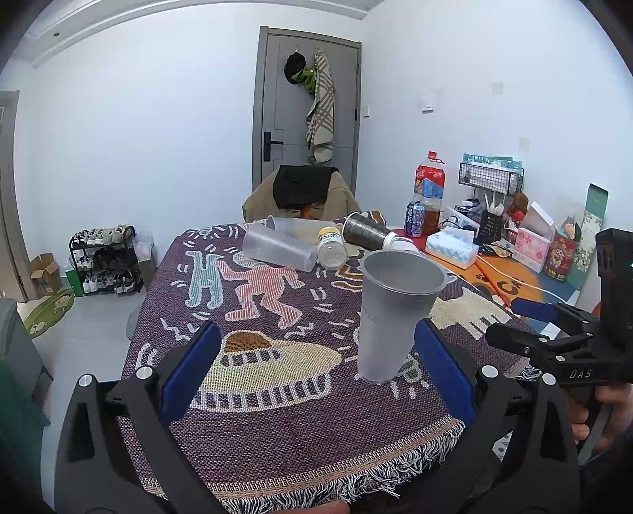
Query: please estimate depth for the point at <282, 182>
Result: 47.4 inches.
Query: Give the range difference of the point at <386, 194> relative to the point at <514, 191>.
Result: 40.4 inches.
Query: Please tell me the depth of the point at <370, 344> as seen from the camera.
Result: 9.4 inches.
